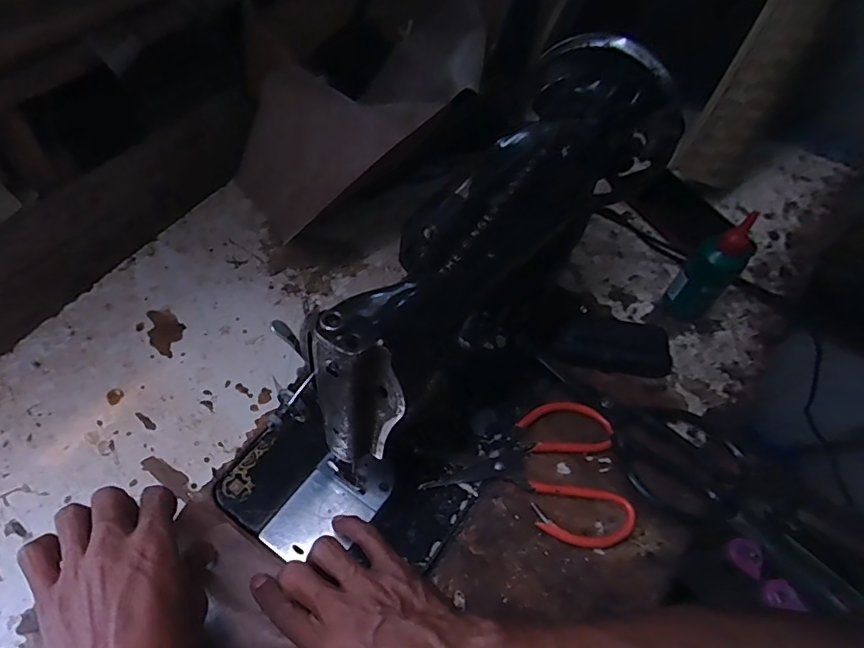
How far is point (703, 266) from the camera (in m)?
0.47
